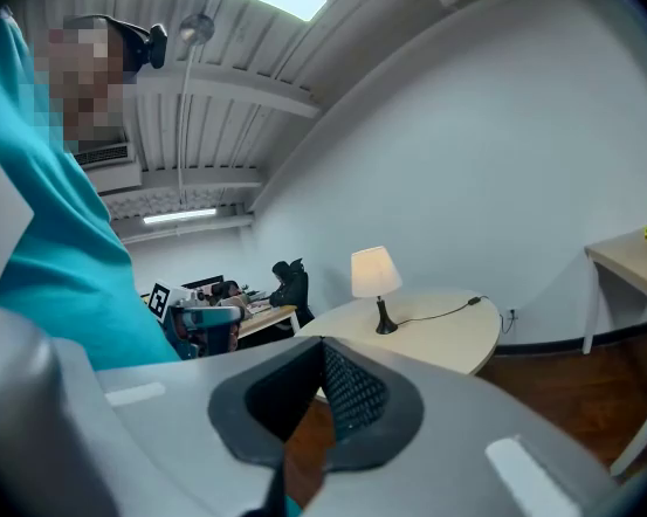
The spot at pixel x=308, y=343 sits 10 cm from the camera.
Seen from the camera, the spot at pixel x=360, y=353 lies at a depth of 9 cm.
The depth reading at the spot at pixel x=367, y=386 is 7 cm.
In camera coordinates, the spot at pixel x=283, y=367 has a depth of 7 cm.
